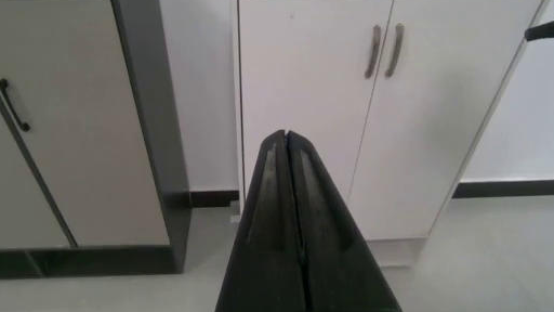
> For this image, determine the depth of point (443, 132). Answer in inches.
27.8 inches
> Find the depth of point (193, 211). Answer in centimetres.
109.6 centimetres
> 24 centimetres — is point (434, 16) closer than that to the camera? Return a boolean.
false
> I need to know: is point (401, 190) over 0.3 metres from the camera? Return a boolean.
true
